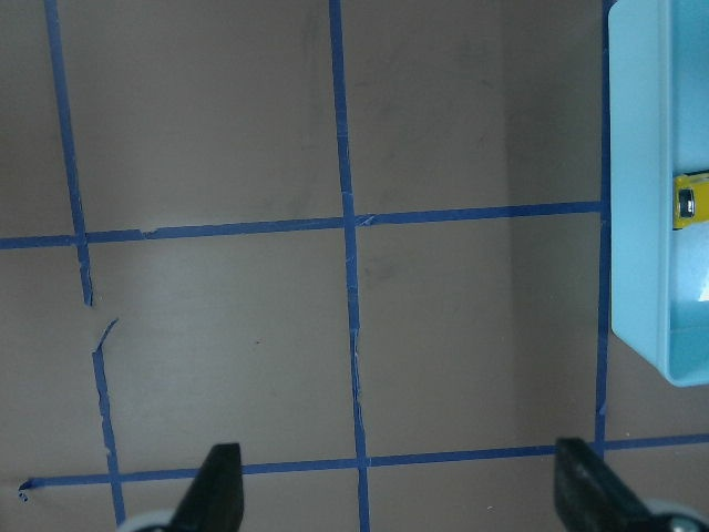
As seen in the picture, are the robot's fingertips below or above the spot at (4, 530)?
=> The robot's fingertips appear above the spot at (4, 530) in the picture.
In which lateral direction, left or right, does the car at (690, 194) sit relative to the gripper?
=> Should be right.
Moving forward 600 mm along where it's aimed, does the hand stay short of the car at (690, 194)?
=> no
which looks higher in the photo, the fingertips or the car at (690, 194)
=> In the photo, the car at (690, 194) appears higher than the fingertips.
